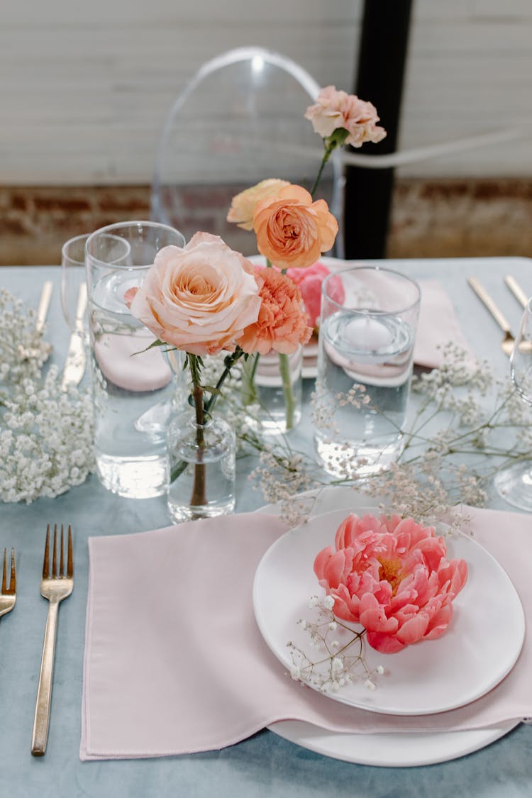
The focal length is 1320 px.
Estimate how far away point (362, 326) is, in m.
1.030
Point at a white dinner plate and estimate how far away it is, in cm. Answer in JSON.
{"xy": [386, 740], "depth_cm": 82.0}
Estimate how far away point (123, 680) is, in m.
0.854
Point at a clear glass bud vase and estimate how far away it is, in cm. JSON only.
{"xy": [200, 467], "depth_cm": 96.8}
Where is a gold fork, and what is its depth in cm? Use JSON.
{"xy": [53, 595], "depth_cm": 92.6}
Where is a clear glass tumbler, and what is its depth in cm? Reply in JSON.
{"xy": [128, 362], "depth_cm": 98.4}
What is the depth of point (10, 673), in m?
0.868
